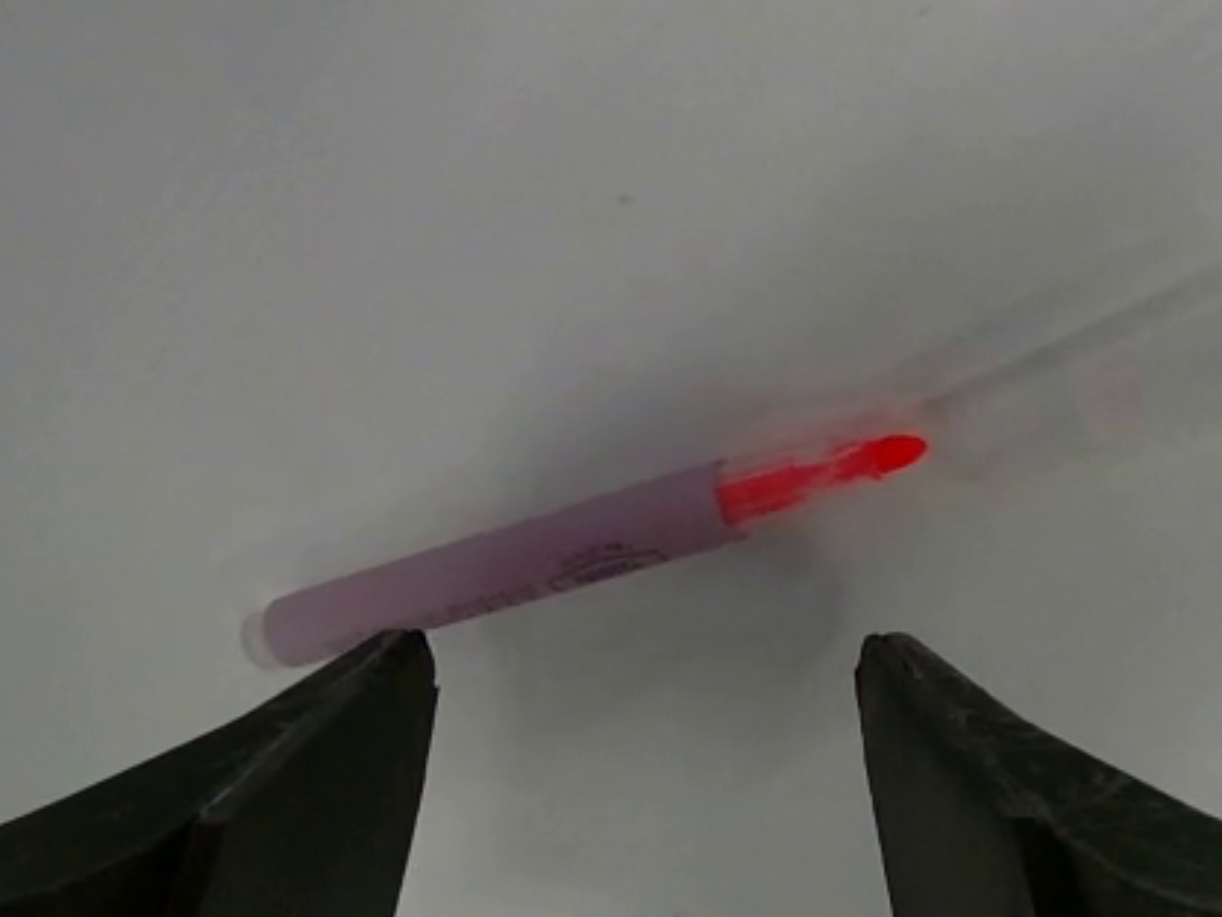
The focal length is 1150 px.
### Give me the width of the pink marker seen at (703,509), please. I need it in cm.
Maybe 1.1cm.

